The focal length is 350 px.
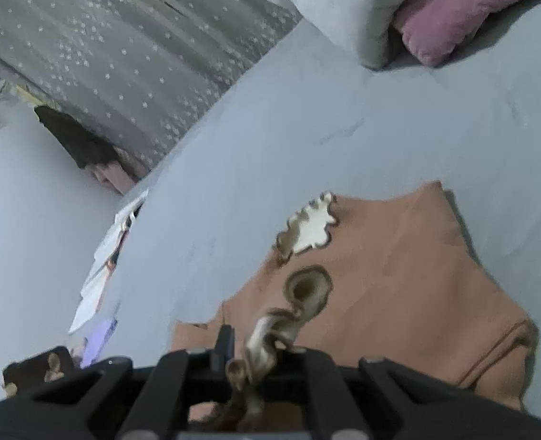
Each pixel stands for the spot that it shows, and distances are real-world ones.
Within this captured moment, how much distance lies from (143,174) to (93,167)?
1.283 feet

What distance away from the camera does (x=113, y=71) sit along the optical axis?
218.0 cm

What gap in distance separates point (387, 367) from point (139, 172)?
2.679 meters

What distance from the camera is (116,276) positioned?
3.412 ft

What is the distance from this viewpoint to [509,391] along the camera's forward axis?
13.6cm

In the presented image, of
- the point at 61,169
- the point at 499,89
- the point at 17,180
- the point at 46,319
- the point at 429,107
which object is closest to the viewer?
the point at 499,89

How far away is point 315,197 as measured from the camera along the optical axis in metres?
0.422

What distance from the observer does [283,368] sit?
9.3 cm

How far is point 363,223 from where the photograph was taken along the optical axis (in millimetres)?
314

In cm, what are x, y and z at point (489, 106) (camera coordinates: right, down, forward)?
(20.7, -11.1, 27.7)

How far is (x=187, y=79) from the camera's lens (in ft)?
7.330

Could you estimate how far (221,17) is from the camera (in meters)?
1.986

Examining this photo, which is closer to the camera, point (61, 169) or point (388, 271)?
point (388, 271)

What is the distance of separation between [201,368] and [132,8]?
247.1cm

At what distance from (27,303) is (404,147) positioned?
2005 mm

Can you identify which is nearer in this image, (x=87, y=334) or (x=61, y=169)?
(x=87, y=334)

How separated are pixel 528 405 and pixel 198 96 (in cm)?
245.2

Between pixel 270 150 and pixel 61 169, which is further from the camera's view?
pixel 61 169

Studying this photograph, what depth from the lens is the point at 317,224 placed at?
0.361 metres

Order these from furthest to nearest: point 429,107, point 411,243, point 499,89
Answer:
point 429,107
point 499,89
point 411,243

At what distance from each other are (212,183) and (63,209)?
1840 millimetres

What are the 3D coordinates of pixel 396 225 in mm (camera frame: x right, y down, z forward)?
(103, 3, 277)

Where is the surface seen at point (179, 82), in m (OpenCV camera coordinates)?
(-0.603, -0.952, 2.245)
